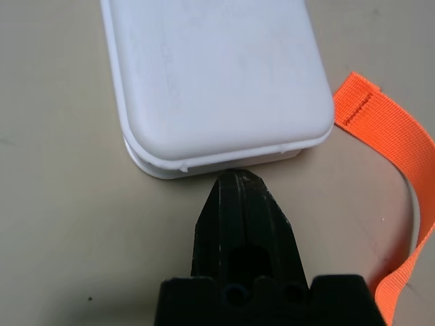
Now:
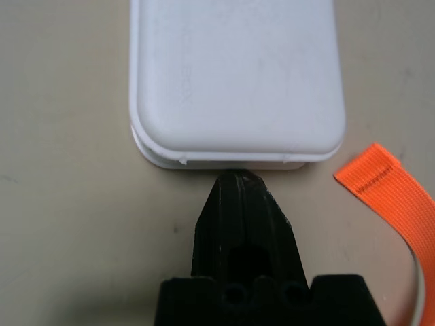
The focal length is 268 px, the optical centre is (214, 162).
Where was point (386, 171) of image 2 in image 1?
[367, 98]
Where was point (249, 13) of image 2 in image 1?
out of view
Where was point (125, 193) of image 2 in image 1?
[119, 151]
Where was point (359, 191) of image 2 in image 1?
[345, 122]
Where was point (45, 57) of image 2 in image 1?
[18, 32]
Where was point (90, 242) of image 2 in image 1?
[92, 201]
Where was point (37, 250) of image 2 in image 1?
[42, 215]
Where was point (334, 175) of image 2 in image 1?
hidden
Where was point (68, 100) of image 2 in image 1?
[48, 70]
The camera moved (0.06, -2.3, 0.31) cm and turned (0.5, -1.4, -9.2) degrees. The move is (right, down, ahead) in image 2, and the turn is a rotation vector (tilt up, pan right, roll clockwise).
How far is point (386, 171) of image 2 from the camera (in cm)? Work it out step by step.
Match in image 1: (367, 98)
Lens distortion: small
With the camera's turn undone = (367, 98) rotated by (-0.5, 1.4, 9.2) degrees = (384, 126)
Disparity in y = 126 - 171 = -45 px
Pixels from centre = 126 - 162 = -36 px
Depth = (focal length × move down - pixels from centre × move ahead) / disparity = (268 × (-2.3) - (-36) × 0.31) / (-45) = (-616.4 - (-11.16)) / (-45) = -605.24 / (-45) = 13.4 cm
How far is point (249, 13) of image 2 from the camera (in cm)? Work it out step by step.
Match in image 1: out of view, so can't triangulate
Estimated depth ≈ 10.3 cm
